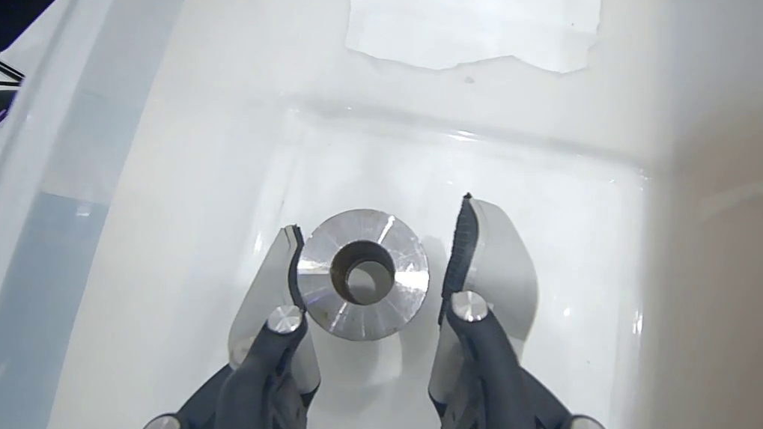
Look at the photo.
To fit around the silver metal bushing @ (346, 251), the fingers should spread 3.7 centimetres.
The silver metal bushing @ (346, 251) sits 10.7 centimetres from the camera.
